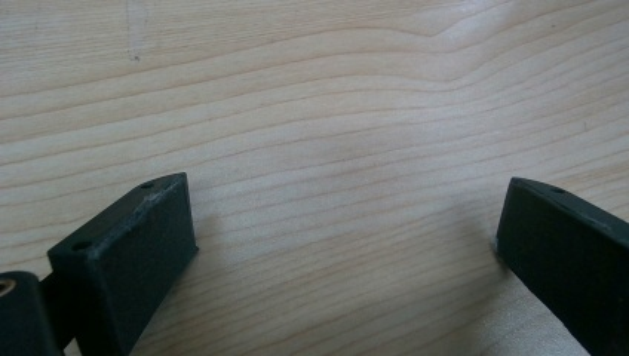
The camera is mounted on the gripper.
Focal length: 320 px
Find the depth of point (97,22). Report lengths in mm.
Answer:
136mm or so.
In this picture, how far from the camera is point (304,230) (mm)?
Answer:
101mm or so.
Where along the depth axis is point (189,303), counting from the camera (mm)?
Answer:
It's roughly 92mm from the lens.
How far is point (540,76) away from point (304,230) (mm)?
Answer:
About 112mm apart.
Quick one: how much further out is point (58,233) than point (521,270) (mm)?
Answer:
20mm farther.
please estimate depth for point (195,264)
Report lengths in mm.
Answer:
That's 96mm.
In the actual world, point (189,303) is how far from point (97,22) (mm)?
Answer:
They're about 125mm apart.
